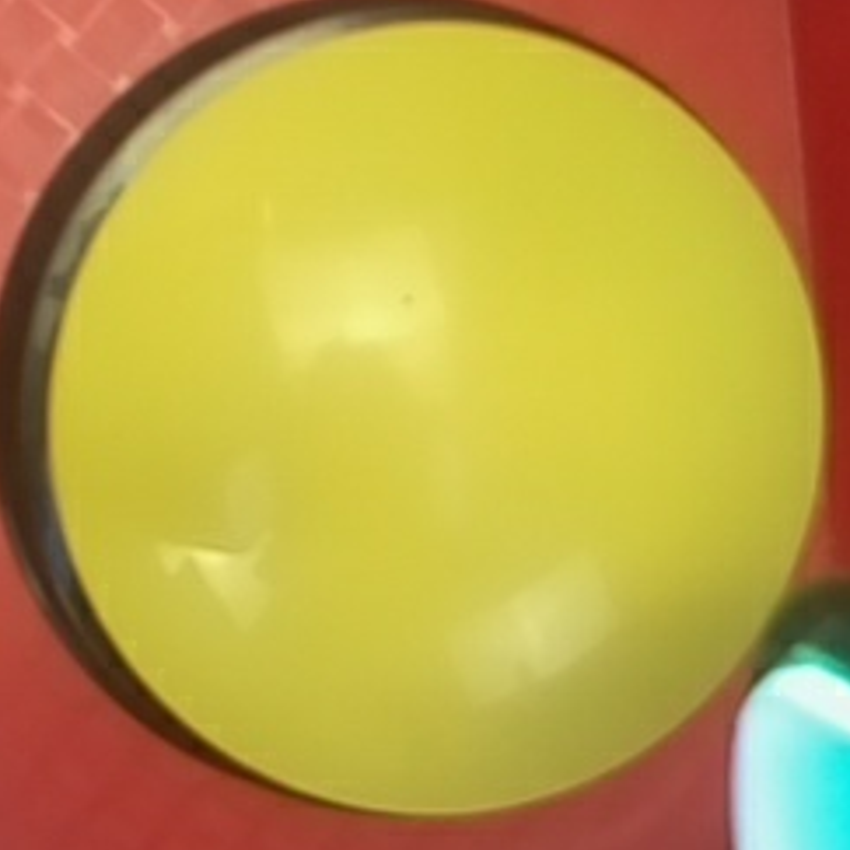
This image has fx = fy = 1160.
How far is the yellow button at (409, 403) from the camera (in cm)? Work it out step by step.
Physical size ≈ 7.2 cm
Endpoints: (259, 781), (557, 34)
Size in the image = √((557 − 259)² + (781 − 34)²) = 804 px
Distance from the camera = focal length × physical size / size in the image = 1160 × 7.2 / 804 = 10.4 cm
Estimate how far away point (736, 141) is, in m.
0.14
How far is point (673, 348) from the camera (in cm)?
10.6
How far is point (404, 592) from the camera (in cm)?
10.3
